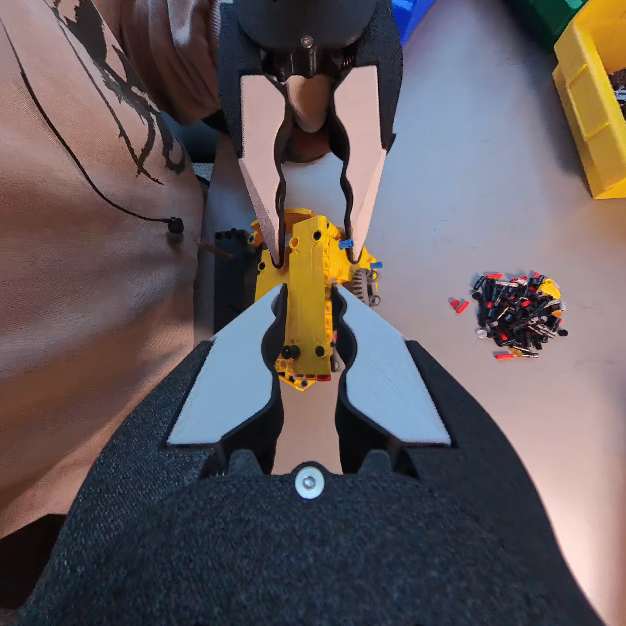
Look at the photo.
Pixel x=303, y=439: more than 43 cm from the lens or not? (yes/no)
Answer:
No
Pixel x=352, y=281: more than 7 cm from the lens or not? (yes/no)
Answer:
Yes
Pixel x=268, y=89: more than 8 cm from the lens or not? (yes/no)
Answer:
Yes
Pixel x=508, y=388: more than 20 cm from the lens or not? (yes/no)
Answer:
Yes
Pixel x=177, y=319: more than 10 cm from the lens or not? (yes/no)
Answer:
Yes
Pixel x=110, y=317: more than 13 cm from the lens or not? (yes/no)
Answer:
Yes
